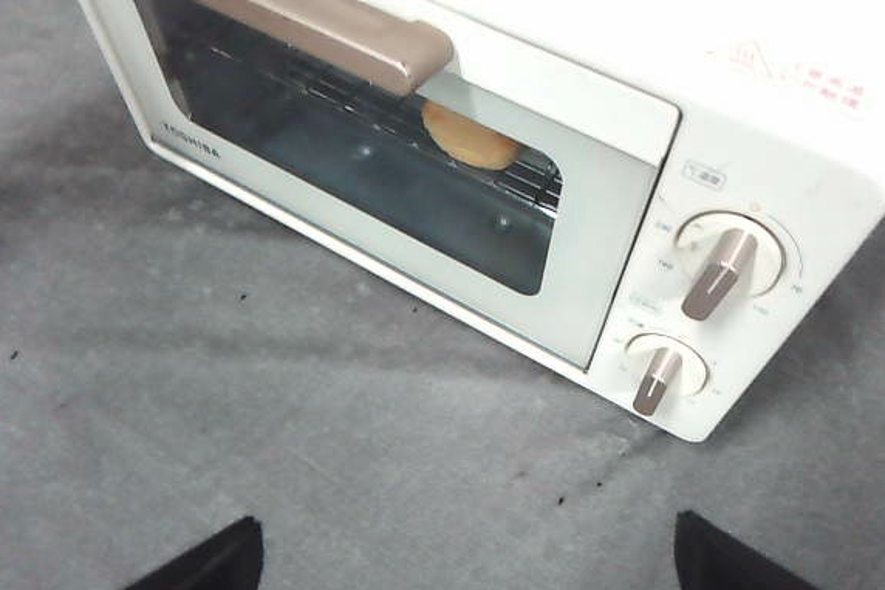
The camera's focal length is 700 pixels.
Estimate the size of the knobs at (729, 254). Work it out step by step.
True size ≈ 3.3 cm
Edges: (688, 273), (772, 236)
Size in the image = √((772 − 688)² + (273 − 236)²) = 92 px
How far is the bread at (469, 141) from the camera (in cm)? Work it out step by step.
True size ≈ 4.5 cm
Edges: (423, 119), (512, 163)
Size in the image = √((512 − 423)² + (163 − 119)²) = 99 px
Depth = focal length × true size ÷ size in the image = 700 × 4.5 ÷ 99 = 31.8 cm
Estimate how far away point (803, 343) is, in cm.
40.9
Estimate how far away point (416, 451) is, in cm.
36.5
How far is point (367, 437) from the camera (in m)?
0.368
